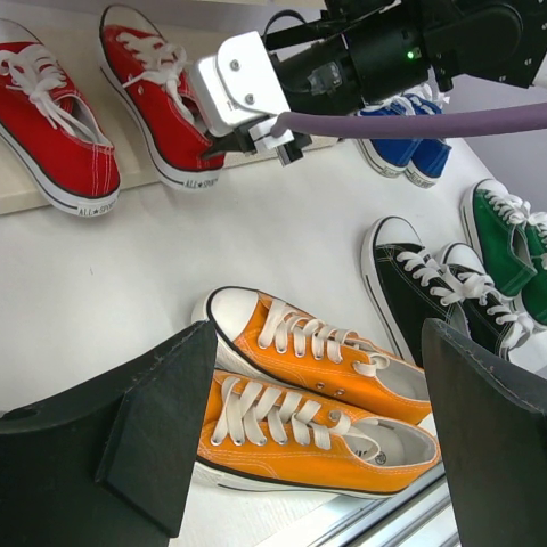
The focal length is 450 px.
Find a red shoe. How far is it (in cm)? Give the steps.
Pixel: (16, 84)
Edges: (8, 144), (77, 90)
Apparent size = √((77 - 8)² + (144 - 90)²) = 88 px
Actual size ≈ 8.0 cm
Distance from the camera = focal length × actual size / apparent size = 450 × 8.0 / 88 = 40.9 cm
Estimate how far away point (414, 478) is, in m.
0.374
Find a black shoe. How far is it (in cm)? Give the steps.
Pixel: (408, 291)
Edges: (376, 308), (439, 267)
Apparent size = √((439 - 376)² + (308 - 267)²) = 75 px
Actual size ≈ 8.8 cm
Distance from the camera = focal length × actual size / apparent size = 450 × 8.8 / 75 = 52.8 cm
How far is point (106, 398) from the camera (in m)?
0.083
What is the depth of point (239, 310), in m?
0.403
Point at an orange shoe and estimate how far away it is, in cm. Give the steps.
Pixel: (271, 438)
Edges: (311, 488), (330, 400)
Apparent size = √((330 - 311)² + (488 - 400)²) = 90 px
Actual size ≈ 7.1 cm
Distance from the camera = focal length × actual size / apparent size = 450 × 7.1 / 90 = 35.5 cm
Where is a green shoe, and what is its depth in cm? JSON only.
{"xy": [495, 215], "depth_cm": 68.5}
